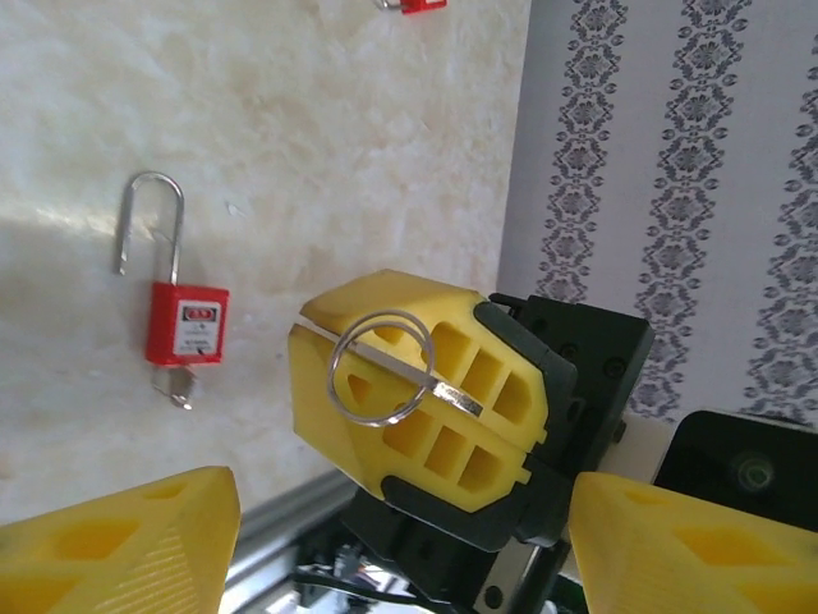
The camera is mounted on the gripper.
If you had to nudge the padlock at pixel (185, 322) into the gripper's reach, which direction, right or left, in the camera frame would you nudge it?
right

With sorted(objs, key=lambda o: o.x), would the silver shackle at pixel (177, 237) appear before or after a detection at the image's centre column?
before

